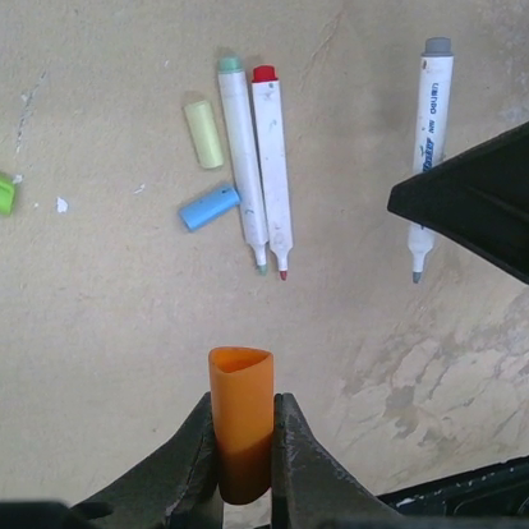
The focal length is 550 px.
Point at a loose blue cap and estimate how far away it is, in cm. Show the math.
Pixel: (211, 206)
Endpoints: (183, 222), (236, 191)
Span in the image = √((236 − 183)² + (222 − 191)²) = 61 px
Physical span ≈ 3.1 cm
Depth = focal length × physical span / span in the image = 550 × 3.1 / 61 = 28.0 cm
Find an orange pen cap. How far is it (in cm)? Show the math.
Pixel: (242, 390)
Endpoints: (241, 348), (241, 504)
Span in the image = 504 − 348 = 156 px
Physical span ≈ 3.0 cm
Depth = focal length × physical span / span in the image = 550 × 3.0 / 156 = 10.6 cm
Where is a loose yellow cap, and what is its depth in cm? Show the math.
Pixel: (205, 134)
Endpoints: (196, 101), (213, 169)
Span in the image = √((213 − 196)² + (169 − 101)²) = 70 px
Physical span ≈ 3.2 cm
Depth = focal length × physical span / span in the image = 550 × 3.2 / 70 = 25.1 cm
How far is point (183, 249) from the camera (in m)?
0.290
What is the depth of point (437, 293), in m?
0.375
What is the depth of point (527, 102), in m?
0.345
